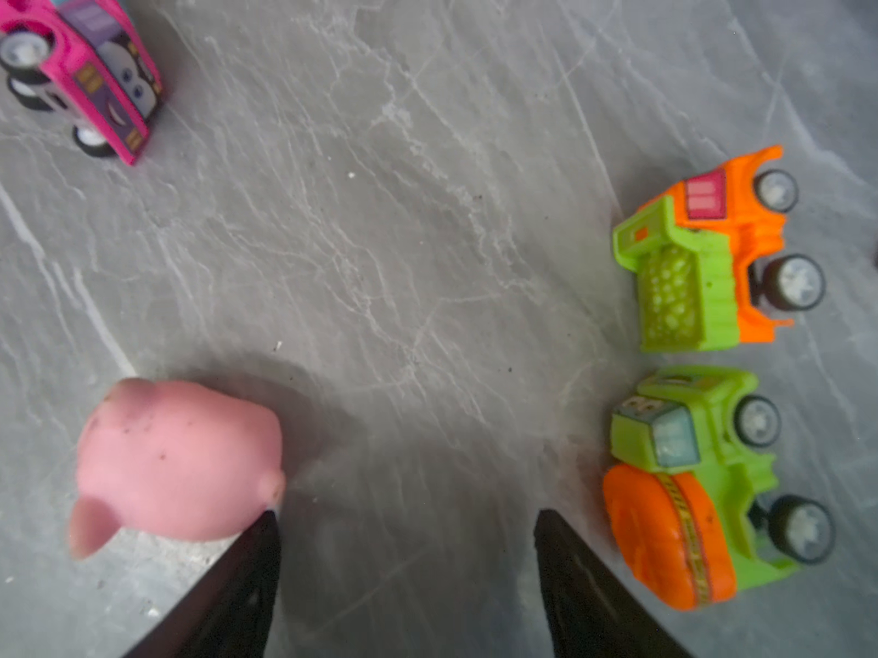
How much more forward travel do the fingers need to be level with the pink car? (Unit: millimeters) 36 millimeters
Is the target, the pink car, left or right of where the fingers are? left
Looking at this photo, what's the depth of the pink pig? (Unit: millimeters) 78 millimeters
